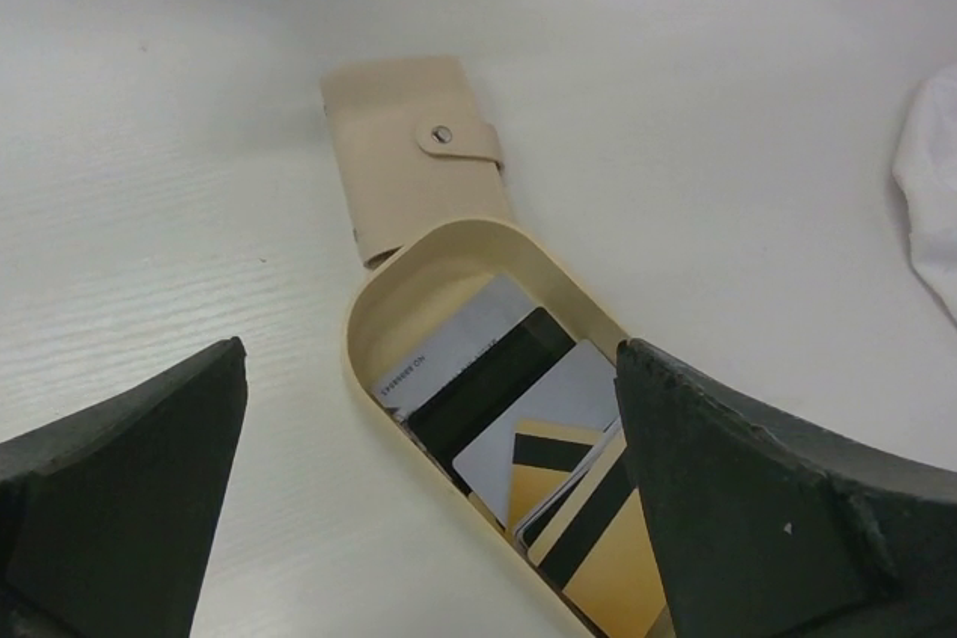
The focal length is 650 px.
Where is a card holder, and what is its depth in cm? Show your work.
Position in the image: (413, 139)
Endpoints: (339, 171), (496, 134)
Size in the image = sqrt((496 - 339)^2 + (171 - 134)^2) = 161 px
True size: about 8.0 cm
Depth = focal length * true size / size in the image = 650 * 8.0 / 161 = 32.3 cm
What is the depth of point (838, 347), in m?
0.34
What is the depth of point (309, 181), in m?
0.32
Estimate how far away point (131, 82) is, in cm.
32.6
